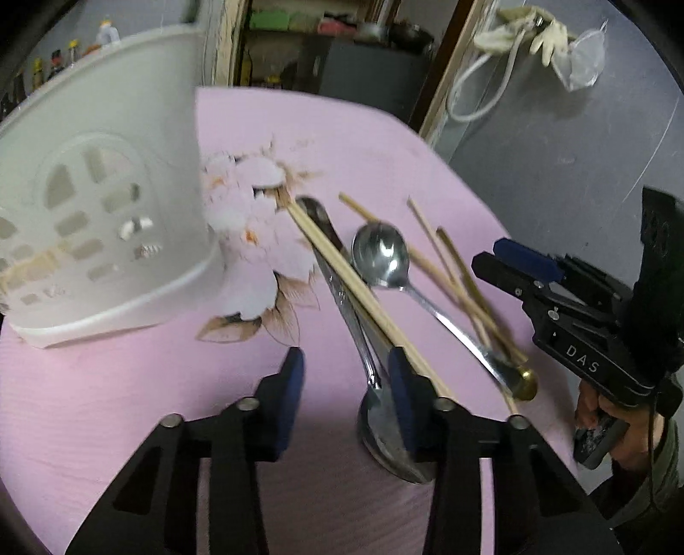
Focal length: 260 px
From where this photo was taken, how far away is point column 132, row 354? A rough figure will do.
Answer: Point column 132, row 354 sits about 10 cm away.
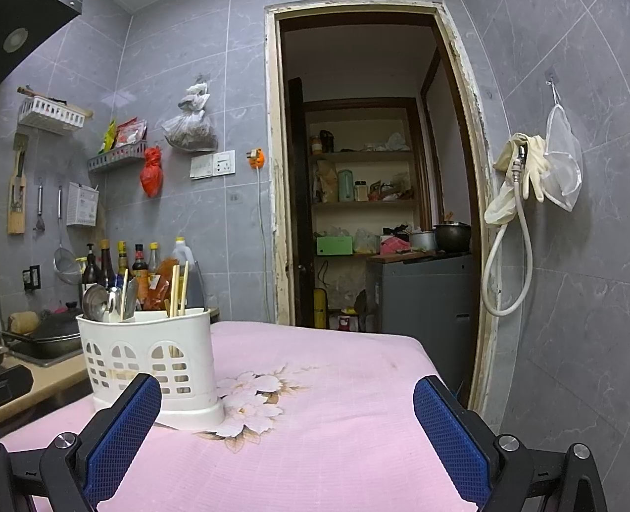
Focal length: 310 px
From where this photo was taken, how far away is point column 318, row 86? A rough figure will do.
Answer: Point column 318, row 86 sits about 213 cm away.
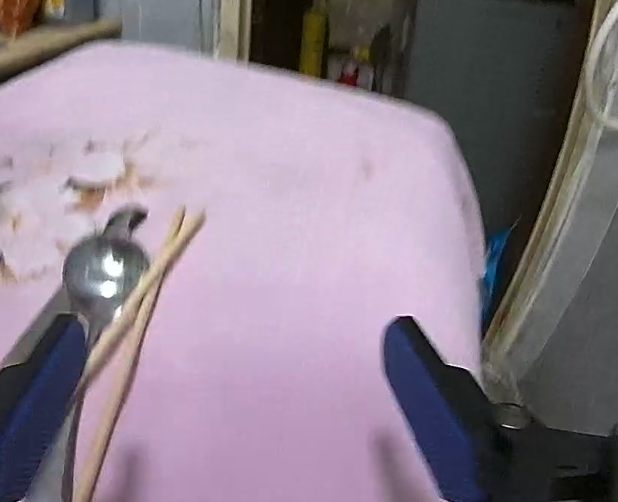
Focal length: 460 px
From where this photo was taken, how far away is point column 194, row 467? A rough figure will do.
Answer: Point column 194, row 467 sits about 15 cm away.
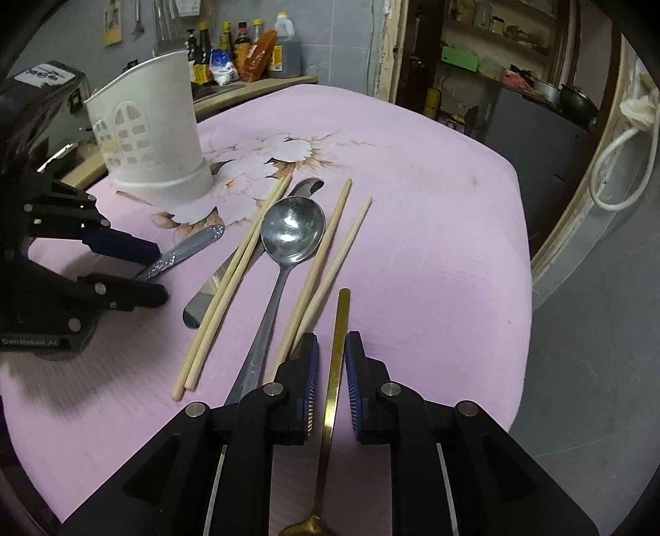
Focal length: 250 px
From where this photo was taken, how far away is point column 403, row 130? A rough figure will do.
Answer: Point column 403, row 130 sits about 30 cm away.
